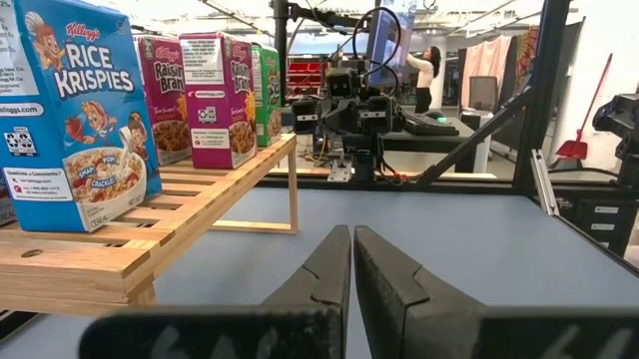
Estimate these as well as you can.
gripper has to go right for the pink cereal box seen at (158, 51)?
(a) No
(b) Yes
a
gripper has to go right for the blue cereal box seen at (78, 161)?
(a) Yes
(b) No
b
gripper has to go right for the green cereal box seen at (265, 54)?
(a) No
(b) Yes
a
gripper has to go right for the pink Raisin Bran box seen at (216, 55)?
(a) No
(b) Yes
a
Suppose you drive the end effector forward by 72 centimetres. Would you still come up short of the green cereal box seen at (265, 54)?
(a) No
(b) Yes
a
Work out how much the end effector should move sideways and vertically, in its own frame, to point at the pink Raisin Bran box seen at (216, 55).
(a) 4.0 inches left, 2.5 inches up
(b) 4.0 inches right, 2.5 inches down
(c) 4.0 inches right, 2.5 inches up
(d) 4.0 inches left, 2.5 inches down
a
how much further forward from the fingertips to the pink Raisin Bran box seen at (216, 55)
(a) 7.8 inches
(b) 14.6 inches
a
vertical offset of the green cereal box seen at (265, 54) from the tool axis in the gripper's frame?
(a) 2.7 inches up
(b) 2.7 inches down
a
